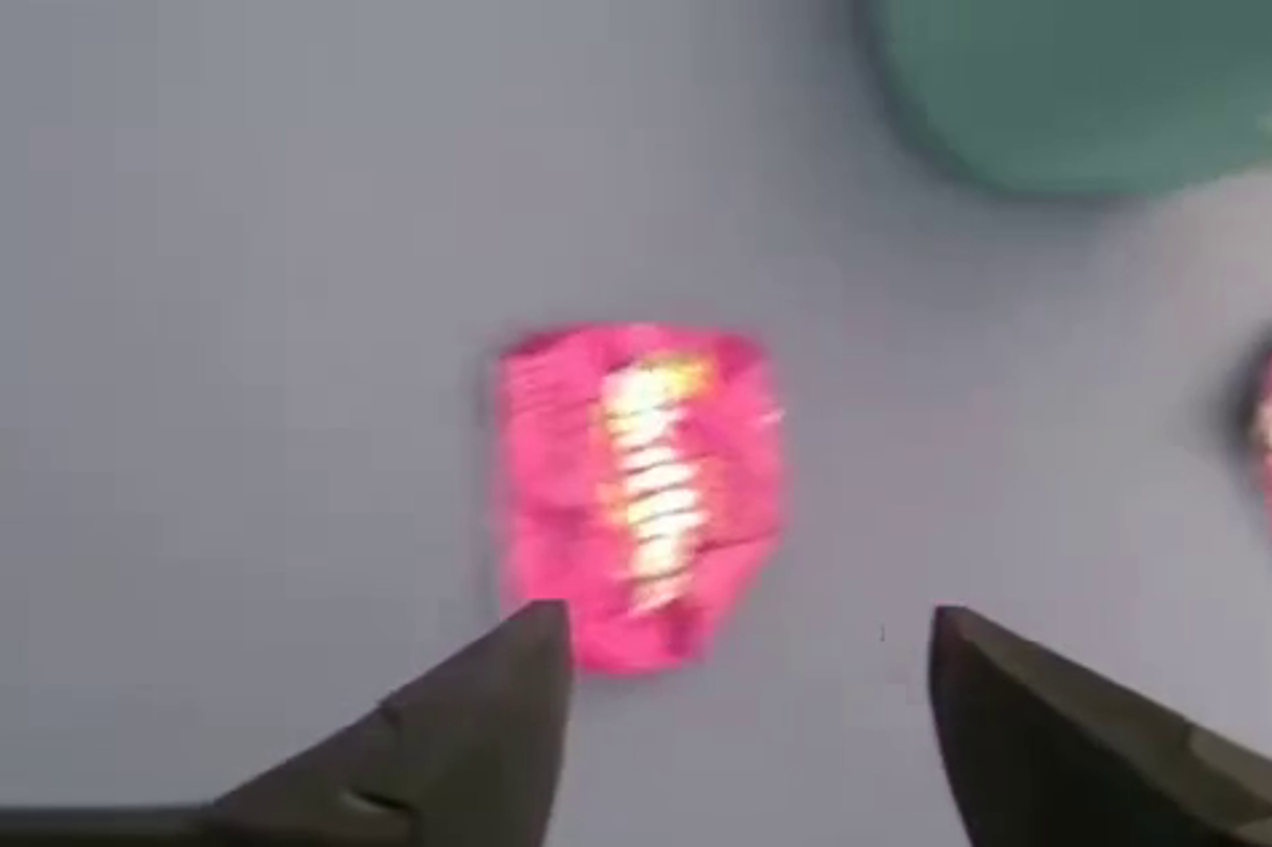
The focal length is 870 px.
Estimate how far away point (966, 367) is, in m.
0.256
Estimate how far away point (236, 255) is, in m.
0.170
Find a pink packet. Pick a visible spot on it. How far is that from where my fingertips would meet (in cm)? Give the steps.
Where the fingertips would meet: at (762, 632), depth: about 10.9 cm
Pink packet: at (645, 463), depth: about 20.1 cm
Ahead = object depth - fingertip depth = 20.1 - 10.9 = 9.2 cm
Right of the fingertips: about -1.8 cm
Down from the fingertips: about -2.3 cm
Total distance = sqrt(ahead^2 + right^2 + down^2) = sqrt(9.2^2 + (-1.8)^2 + (-2.3)^2) = 9.7 cm
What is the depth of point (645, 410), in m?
0.203
